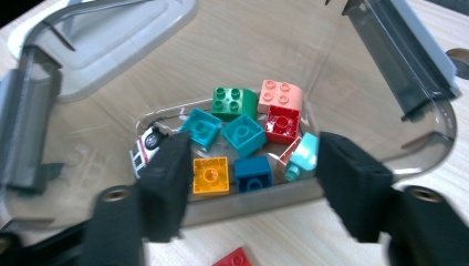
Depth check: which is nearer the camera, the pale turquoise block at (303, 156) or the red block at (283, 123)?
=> I'd say the pale turquoise block.
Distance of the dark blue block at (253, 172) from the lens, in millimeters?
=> I'd estimate 210 mm.
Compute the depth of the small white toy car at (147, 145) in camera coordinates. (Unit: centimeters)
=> I'd say 21.5 cm.
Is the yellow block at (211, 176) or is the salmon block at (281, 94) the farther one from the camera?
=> That would be the salmon block.
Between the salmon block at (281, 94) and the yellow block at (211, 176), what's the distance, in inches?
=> They're about 4.5 in apart.
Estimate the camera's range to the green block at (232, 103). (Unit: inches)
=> 9.9 in, roughly.
